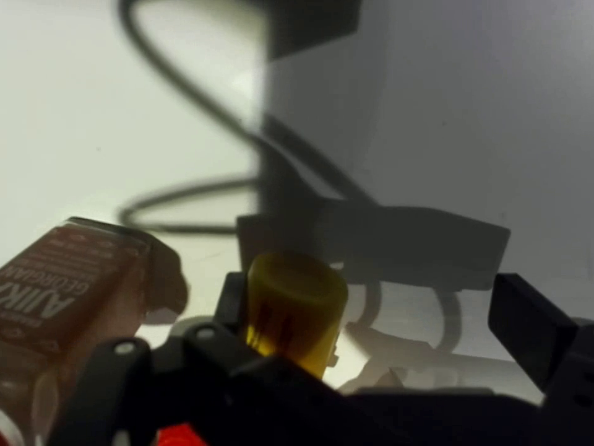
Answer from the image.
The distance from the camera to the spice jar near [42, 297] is 15.3 centimetres.
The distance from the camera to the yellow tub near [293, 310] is 15.8 centimetres.
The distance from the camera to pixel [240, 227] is 18.6 centimetres.
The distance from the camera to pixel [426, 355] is 20.6 centimetres.
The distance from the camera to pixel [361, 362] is 21.4 centimetres.
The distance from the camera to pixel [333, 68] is 15.1 centimetres.
